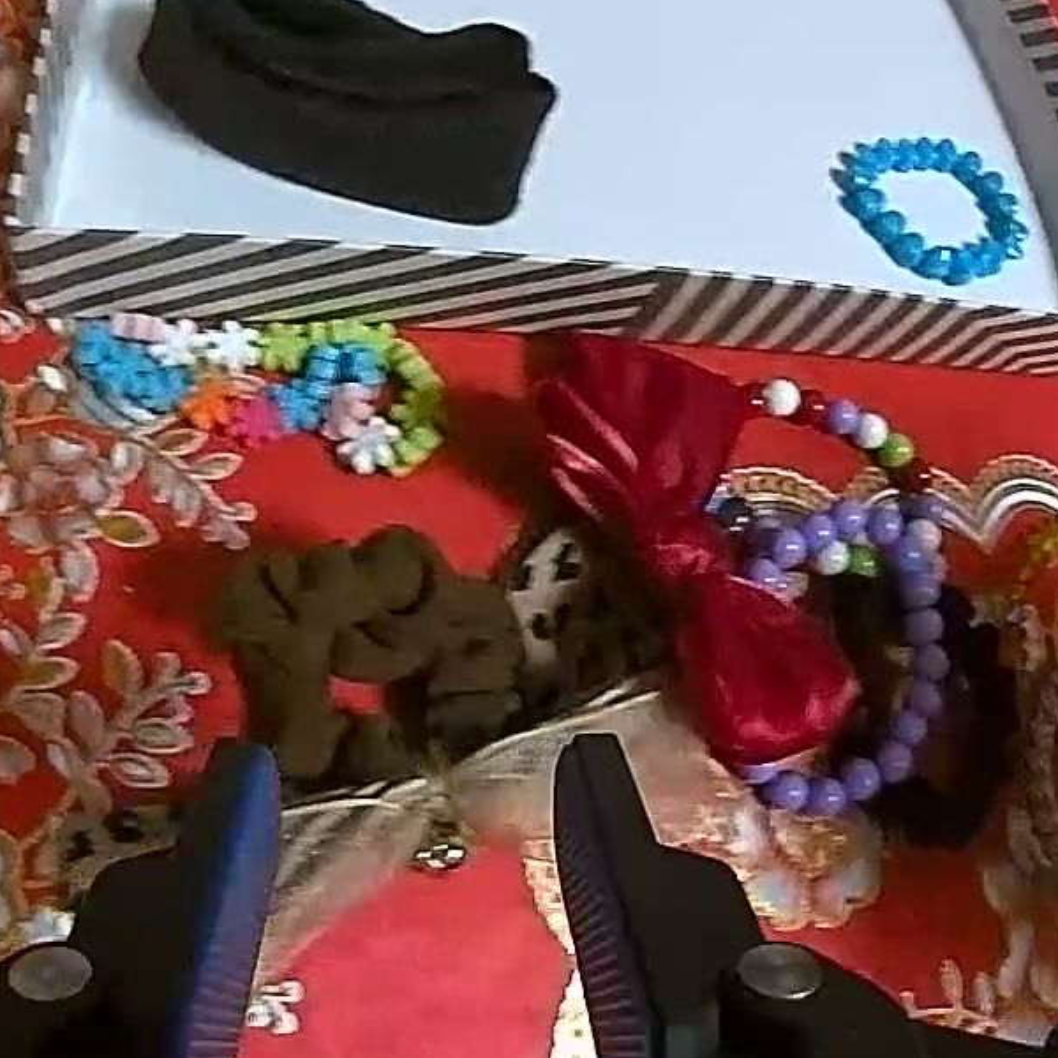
In reality, the brown scrunchie at (385, 614) is 5.8 centimetres wide.
Measured in 3D, the distance from the red bow at (640, 424) to the brown scrunchie at (385, 614) is 7.9 centimetres.
